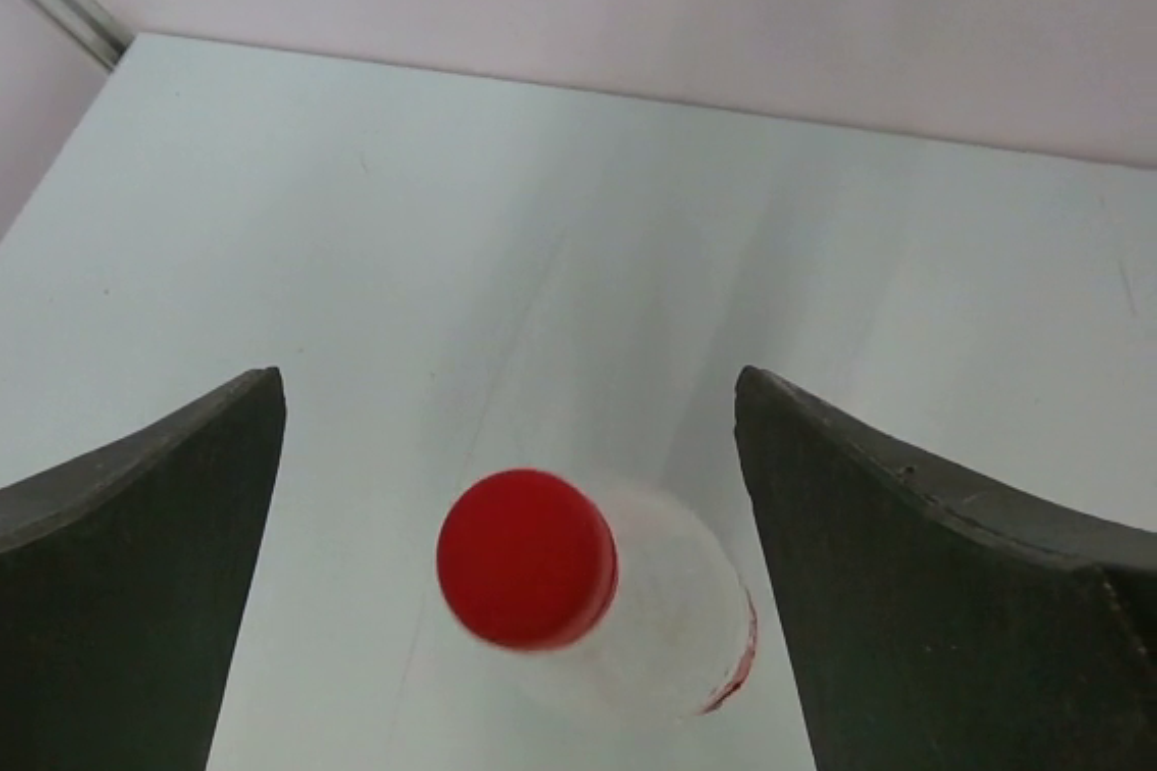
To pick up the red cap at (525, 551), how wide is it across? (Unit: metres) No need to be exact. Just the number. 0.03
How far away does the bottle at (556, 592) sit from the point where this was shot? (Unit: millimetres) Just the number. 133
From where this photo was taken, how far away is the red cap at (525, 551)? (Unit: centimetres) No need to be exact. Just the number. 14
